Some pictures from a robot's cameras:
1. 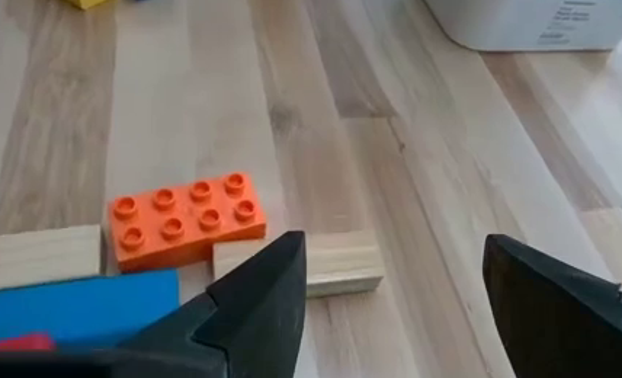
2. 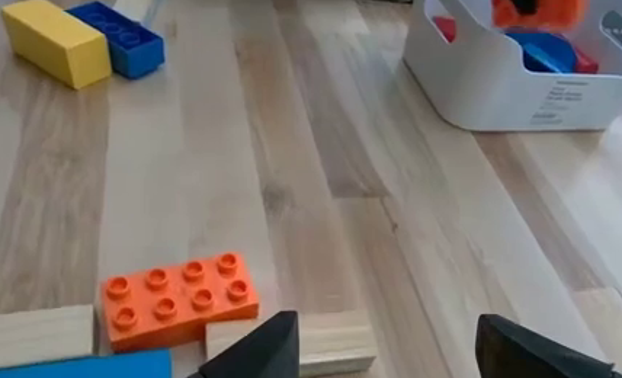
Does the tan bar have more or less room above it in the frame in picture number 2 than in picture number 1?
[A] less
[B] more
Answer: [B] more
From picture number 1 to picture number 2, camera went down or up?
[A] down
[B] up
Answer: [B] up
